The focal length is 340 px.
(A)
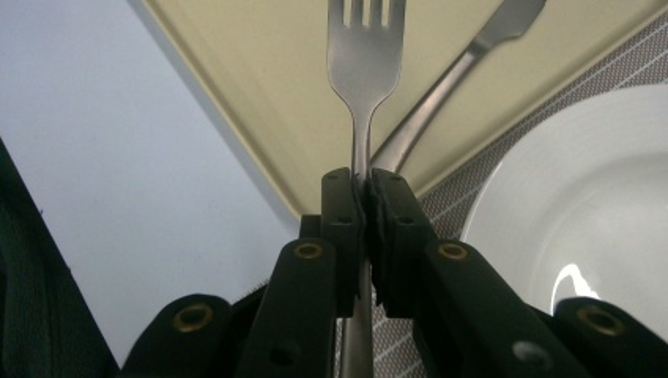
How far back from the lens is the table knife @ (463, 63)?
About 7.5 inches
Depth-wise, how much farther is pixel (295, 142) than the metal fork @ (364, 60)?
About 3.4 inches
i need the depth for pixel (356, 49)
About 4.1 inches
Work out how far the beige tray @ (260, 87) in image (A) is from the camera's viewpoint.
About 7.7 inches
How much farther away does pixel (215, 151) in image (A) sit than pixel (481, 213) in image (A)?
About 1.9 inches
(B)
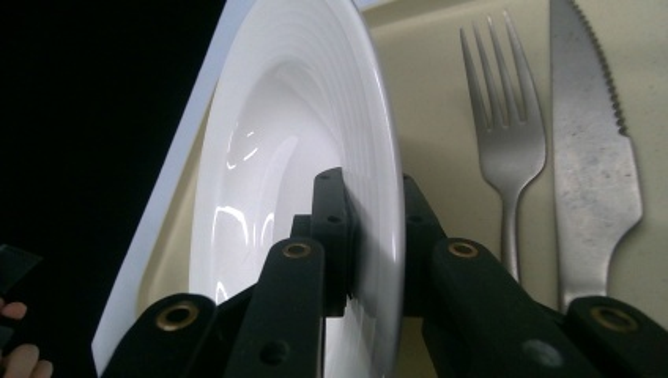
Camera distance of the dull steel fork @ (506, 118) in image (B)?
About 5.2 inches
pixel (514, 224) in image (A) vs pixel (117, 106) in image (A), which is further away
Pixel (117, 106) in image (A)
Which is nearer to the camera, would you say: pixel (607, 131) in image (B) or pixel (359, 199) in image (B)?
Pixel (359, 199) in image (B)
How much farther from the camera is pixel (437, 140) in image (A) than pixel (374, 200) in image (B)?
4.2 inches
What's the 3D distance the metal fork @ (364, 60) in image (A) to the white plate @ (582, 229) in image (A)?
About 5.6 inches
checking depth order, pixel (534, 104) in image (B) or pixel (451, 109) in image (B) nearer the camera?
Pixel (534, 104) in image (B)
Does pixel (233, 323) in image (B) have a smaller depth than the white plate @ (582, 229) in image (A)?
Yes
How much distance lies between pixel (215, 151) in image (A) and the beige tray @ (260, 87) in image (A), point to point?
About 1.8 inches
